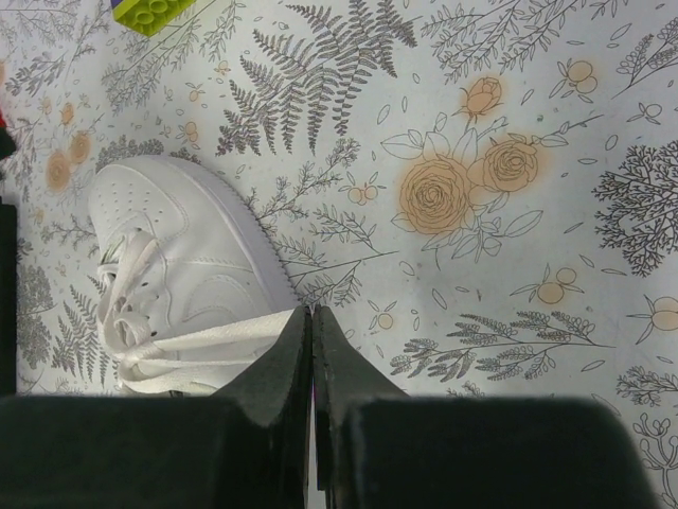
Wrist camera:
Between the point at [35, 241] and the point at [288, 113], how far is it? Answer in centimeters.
31.9 cm.
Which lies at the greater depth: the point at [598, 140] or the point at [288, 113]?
The point at [288, 113].
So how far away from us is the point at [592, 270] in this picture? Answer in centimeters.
22.3 cm.
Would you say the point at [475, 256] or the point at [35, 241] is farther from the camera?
The point at [35, 241].
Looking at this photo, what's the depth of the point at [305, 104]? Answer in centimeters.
29.6 cm.
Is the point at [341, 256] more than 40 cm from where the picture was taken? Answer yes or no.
No.
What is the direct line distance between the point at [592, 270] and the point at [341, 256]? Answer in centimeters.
13.4 cm.
